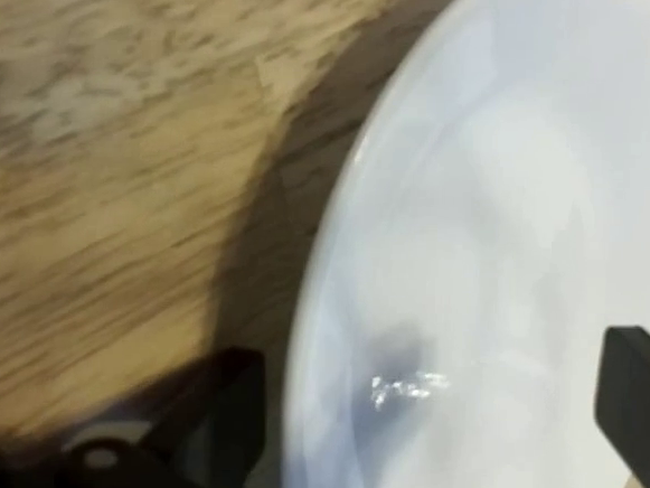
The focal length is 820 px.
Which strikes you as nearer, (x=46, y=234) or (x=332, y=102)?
(x=46, y=234)

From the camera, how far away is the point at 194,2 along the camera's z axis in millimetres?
129

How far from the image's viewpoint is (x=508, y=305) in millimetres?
205

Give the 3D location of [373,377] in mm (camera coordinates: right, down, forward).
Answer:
(10, 28, 170)

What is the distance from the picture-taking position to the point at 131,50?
12.3cm

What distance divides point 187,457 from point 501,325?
11.0cm

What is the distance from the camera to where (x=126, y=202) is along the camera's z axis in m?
0.127

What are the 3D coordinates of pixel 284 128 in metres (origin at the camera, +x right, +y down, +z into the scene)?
(-0.007, -0.021, 0.148)

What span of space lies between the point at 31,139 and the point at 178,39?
0.096 ft

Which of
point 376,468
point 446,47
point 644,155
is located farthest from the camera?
point 644,155

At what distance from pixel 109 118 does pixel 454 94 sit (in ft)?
0.234

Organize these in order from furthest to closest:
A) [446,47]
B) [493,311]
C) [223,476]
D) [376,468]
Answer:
[493,311]
[376,468]
[446,47]
[223,476]

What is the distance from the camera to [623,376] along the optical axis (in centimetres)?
15.5

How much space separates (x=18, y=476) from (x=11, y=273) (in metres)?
0.029

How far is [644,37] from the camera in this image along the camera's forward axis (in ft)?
0.680

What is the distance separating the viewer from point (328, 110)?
6.12 inches

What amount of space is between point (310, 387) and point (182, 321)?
2.5 centimetres

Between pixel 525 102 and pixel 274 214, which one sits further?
pixel 525 102

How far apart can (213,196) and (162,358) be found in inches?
1.14

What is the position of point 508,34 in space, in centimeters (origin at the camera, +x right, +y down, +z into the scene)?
(3.7, -4.2, 17.0)

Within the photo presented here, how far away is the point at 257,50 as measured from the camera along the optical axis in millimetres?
141

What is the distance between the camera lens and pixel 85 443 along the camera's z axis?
0.384 ft

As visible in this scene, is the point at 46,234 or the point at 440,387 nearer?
the point at 46,234
